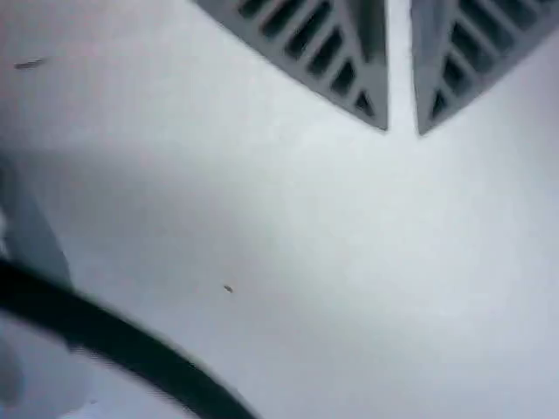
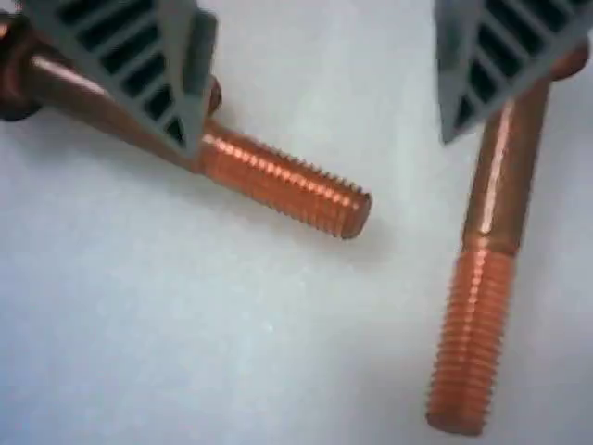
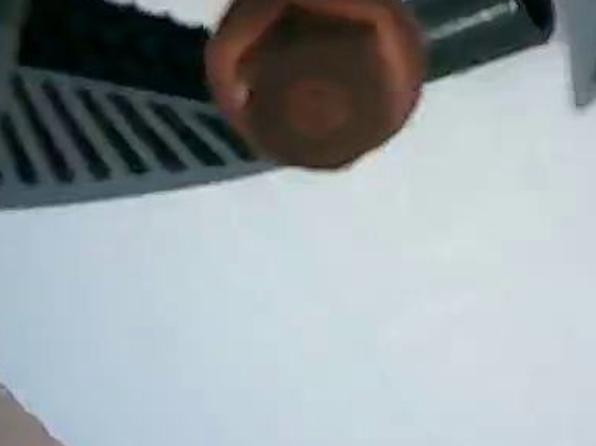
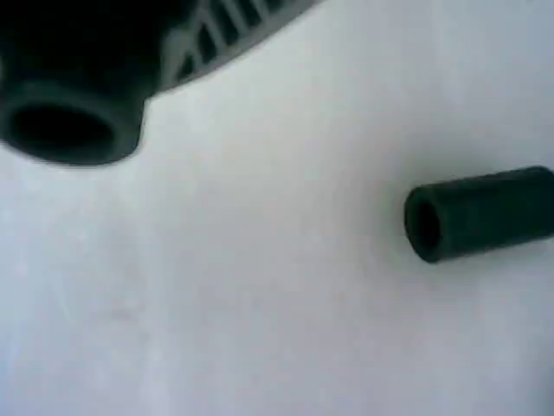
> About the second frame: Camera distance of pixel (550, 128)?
Roughly 14.6 centimeters
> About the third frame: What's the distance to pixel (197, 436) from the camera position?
Roughly 26.6 centimeters
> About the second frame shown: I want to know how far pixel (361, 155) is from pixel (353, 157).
Roughly 0.3 centimeters
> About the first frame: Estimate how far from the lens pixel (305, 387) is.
Roughly 17.0 centimeters
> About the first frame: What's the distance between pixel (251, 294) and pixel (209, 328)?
Roughly 2.4 centimeters
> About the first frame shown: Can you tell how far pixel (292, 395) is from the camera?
Roughly 16.8 centimeters
